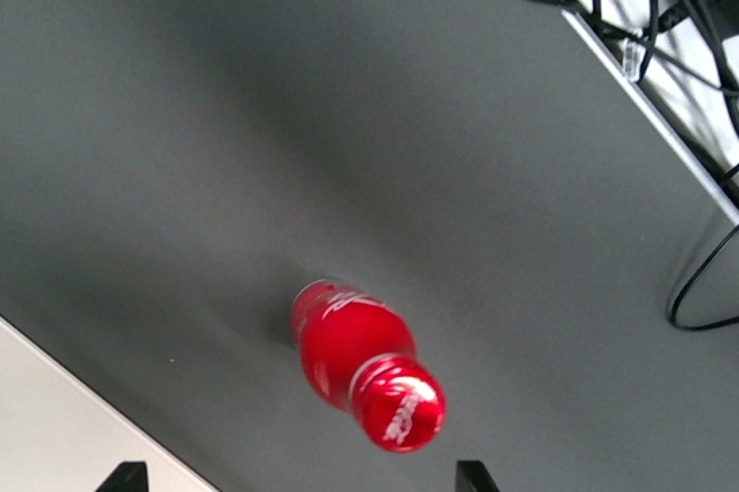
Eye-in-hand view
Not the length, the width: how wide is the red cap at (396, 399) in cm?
Around 3.1 cm across.
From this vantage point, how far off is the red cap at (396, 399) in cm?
About 15.7 cm from the camera.
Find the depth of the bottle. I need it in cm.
Depth: 19.8 cm.
